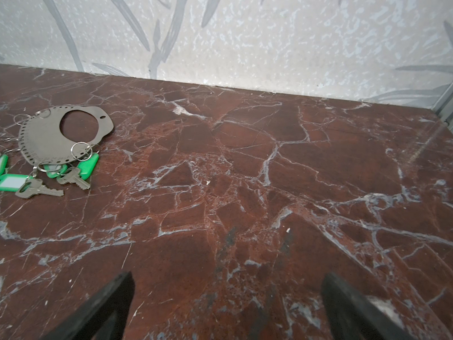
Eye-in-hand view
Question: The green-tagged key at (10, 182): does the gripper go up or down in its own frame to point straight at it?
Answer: Go down.

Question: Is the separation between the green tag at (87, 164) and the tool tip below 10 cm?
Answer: no

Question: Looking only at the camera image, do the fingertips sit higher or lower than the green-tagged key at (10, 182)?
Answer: In the camera image, the fingertips appear lower than the green-tagged key at (10, 182).

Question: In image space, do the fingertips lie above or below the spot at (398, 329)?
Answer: The fingertips appear above the spot at (398, 329) in the picture.

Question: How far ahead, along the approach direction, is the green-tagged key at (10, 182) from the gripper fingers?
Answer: 14.3 cm in the pointing direction.

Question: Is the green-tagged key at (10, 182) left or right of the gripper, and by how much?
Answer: Estimate: 25.8 cm left.

